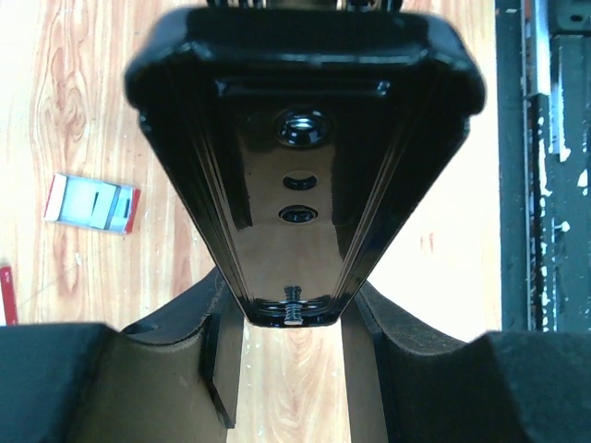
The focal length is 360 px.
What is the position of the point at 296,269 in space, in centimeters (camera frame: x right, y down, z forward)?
(-0.1, 1.1, 9.1)

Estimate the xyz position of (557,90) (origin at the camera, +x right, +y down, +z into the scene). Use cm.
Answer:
(22.4, -11.7, 31.2)

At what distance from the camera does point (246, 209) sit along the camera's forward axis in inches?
2.59

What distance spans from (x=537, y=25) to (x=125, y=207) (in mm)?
392

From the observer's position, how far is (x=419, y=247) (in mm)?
301

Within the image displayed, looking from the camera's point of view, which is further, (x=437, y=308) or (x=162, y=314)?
(x=437, y=308)

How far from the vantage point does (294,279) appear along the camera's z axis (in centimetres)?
9.6

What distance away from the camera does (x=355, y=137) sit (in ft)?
0.16

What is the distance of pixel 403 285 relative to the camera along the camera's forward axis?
0.981ft

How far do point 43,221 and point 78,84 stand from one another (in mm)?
119

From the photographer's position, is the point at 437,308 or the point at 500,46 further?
the point at 500,46

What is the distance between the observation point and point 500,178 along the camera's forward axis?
0.32 metres

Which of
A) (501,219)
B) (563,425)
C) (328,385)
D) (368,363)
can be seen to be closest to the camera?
(563,425)

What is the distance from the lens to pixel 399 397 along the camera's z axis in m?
0.06

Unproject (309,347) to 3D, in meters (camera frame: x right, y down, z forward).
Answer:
(0.007, 0.101, 0.295)

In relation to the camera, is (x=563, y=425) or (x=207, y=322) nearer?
(x=563, y=425)

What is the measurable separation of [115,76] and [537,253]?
1.287 feet

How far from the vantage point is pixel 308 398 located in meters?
0.29

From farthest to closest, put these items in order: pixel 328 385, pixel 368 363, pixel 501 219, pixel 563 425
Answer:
pixel 501 219 → pixel 328 385 → pixel 368 363 → pixel 563 425

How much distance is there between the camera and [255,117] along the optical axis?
0.05m

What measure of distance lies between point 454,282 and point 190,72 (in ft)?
0.99

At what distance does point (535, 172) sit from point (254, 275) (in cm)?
31.2

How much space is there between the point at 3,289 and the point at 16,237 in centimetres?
4.2
